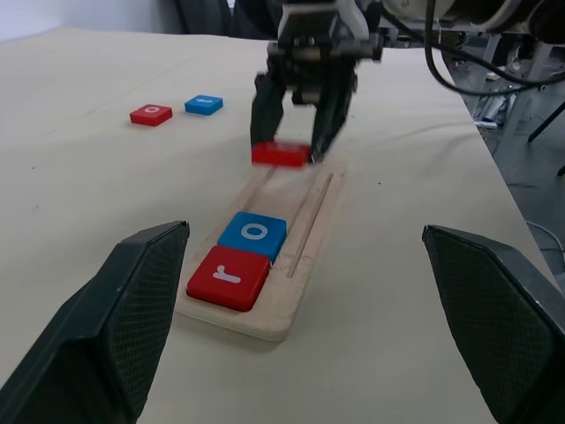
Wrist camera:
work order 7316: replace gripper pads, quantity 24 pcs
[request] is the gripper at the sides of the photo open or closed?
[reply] open, fingers wide apart
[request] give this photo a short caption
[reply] robot arm placing coloured blocks
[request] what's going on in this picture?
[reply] another robot arm is holding a red block over a wooden board that has a red and a blue block on it, with two more blocks lying farther back on a pale table.
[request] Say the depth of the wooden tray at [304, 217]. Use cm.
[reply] 21.8 centimetres
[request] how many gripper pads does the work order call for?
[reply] it calls for 24 pcs.
